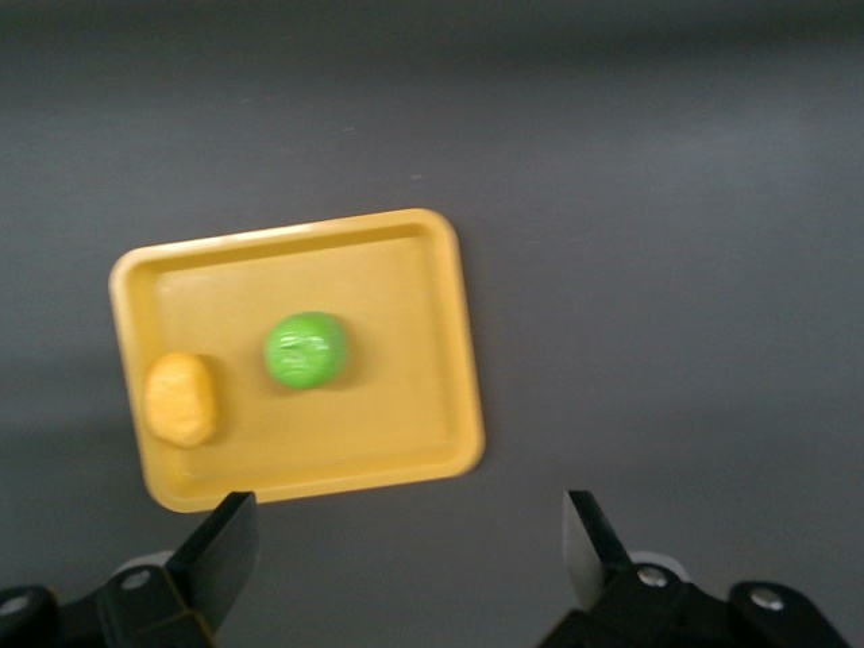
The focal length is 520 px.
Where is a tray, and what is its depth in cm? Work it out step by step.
Location: (392, 270)
Edges: (278, 229), (316, 494)
Span in pixels = √((316 - 278)² + (494 - 229)²) = 268 px
Physical span ≈ 26.7 cm
Depth = focal length × physical span / span in pixels = 520 × 26.7 / 268 = 51.8 cm
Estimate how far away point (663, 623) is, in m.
0.091
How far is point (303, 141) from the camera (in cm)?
52.2
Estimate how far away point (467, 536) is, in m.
0.550
